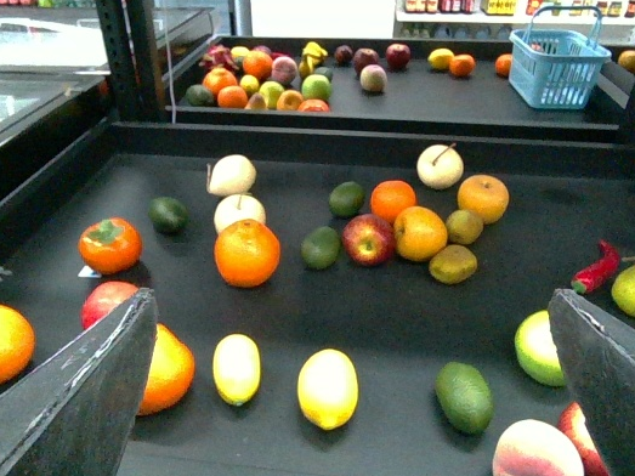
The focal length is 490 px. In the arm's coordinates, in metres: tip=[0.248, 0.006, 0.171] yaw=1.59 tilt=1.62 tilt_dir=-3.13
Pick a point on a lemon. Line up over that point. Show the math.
Lemon: pixel (327, 387)
Going straight down, the gripper lands: below the picture
Offset right in the picture ≈ 0.001 m
Offset up in the picture ≈ 0.284 m
Picture right, in the arm's axes = (cos(yaw), sin(yaw)) = (cos(1.59), sin(1.59)) = (-0.019, 1.000)
Picture up, in the arm's axes = (-sin(yaw), cos(yaw)) = (-1.000, -0.019)
Move = offset right × picture right + offset up × picture up = 0.001 × (-0.019, 1.000) + 0.284 × (-1.000, -0.019) = (-0.284, -0.004) m
Target = tip + move = (0.248, 0.006) + (-0.284, -0.004) = (-0.036, 0.002) m
Distance to move = √((-0.284)² + (-0.004)²) = 0.284 m
Lined up to begin with (within 0.02 m)? 0.284 ≥ 0.02, so no
